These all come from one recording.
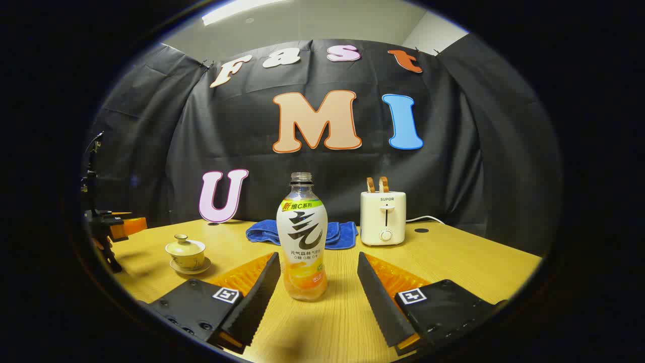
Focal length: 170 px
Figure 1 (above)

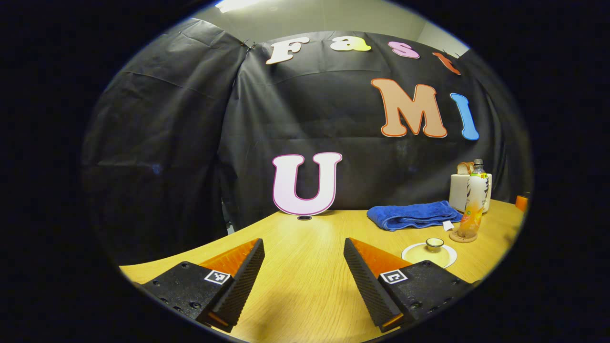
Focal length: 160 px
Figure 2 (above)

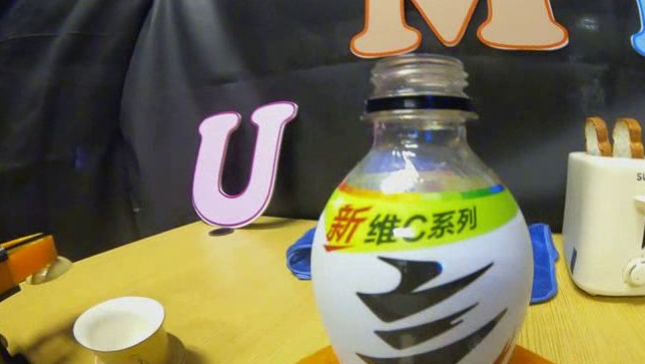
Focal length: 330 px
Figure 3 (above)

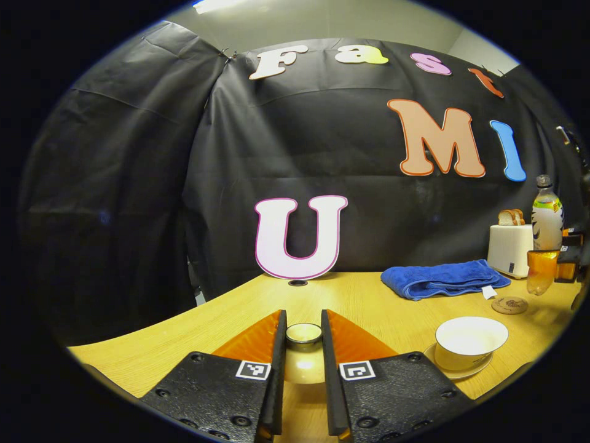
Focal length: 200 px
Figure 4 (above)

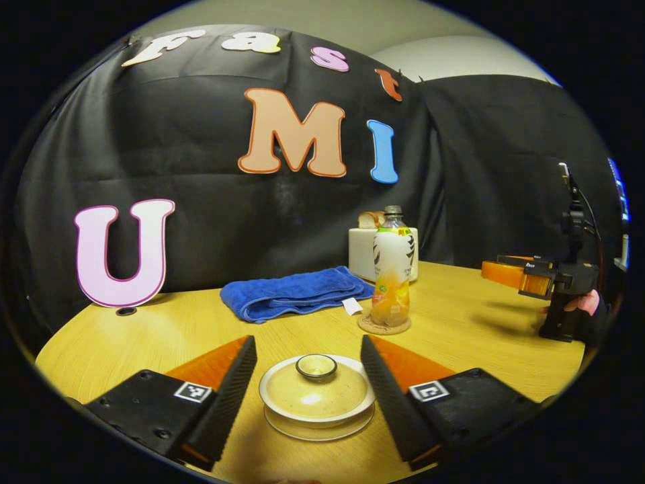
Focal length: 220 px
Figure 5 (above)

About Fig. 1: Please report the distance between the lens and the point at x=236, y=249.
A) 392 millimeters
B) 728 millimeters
A
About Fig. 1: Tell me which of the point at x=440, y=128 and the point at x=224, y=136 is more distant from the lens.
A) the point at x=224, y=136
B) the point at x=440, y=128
A
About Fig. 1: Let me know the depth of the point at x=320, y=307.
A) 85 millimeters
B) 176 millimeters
B
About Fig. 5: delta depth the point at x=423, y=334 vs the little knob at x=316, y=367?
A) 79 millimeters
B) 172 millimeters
B
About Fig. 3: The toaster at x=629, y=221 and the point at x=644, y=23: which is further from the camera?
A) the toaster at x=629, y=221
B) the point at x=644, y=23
B
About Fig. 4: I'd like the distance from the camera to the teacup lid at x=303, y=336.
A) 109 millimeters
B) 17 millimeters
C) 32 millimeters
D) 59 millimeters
A
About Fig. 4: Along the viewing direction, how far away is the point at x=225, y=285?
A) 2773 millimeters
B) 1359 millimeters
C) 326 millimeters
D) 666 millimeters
D
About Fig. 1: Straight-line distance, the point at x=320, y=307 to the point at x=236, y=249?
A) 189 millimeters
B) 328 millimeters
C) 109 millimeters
B
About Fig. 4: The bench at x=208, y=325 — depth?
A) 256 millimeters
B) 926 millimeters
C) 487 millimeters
A
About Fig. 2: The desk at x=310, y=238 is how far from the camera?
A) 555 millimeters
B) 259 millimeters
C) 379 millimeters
C
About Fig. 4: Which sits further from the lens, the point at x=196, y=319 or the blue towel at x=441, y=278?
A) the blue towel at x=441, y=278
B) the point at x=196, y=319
A
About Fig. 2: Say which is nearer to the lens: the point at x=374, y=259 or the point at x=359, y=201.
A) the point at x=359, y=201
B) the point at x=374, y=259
B
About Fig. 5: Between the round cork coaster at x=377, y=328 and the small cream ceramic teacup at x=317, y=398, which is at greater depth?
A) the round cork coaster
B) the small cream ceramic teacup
A
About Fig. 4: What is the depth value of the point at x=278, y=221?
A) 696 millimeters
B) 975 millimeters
A
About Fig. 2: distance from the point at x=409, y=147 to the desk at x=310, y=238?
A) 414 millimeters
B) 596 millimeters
B
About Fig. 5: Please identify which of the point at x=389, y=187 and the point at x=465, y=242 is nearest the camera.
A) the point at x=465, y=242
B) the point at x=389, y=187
B
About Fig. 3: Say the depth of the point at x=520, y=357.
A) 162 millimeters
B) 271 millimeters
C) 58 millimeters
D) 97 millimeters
D
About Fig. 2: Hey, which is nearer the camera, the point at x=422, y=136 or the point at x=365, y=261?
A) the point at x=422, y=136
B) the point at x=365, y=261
B
